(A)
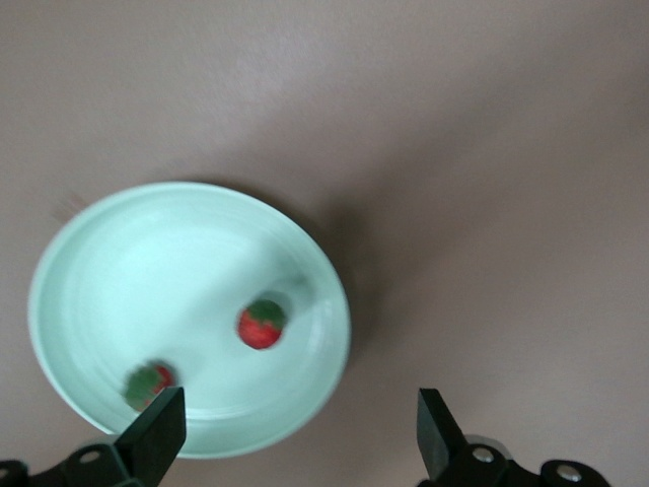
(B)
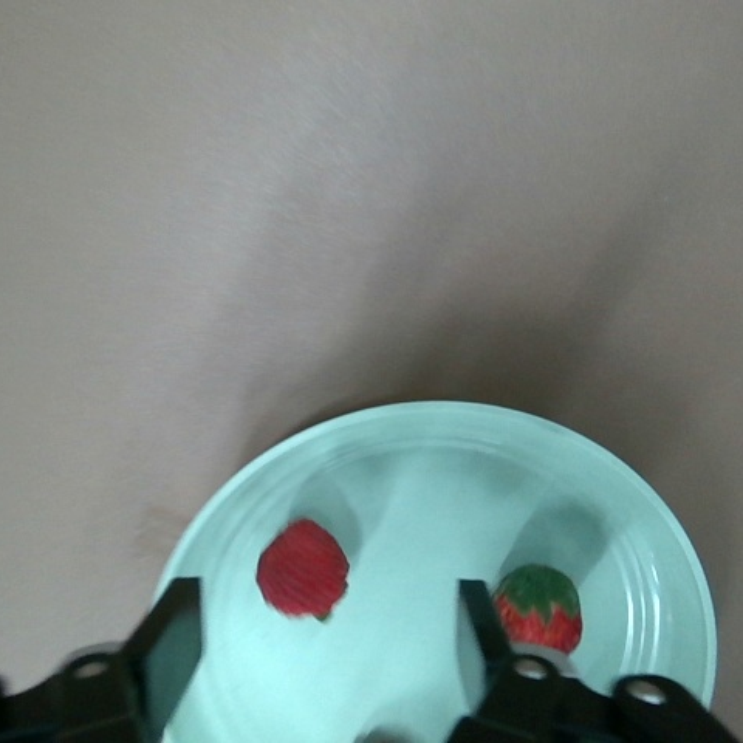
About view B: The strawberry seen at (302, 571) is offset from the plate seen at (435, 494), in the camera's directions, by 5 cm to the left, 2 cm down and 2 cm back.
